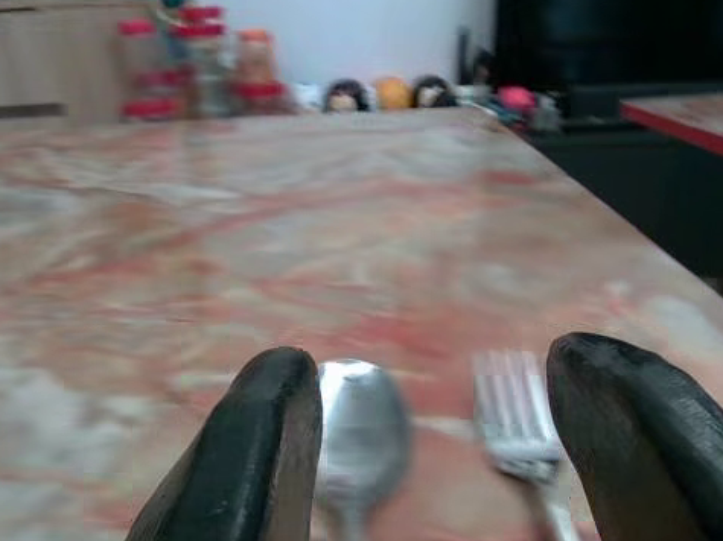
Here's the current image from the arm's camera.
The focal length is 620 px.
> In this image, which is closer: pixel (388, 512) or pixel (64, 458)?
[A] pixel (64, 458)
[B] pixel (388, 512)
B
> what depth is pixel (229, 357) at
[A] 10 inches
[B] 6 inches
A
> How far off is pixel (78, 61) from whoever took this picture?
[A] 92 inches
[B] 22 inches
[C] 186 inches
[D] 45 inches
D
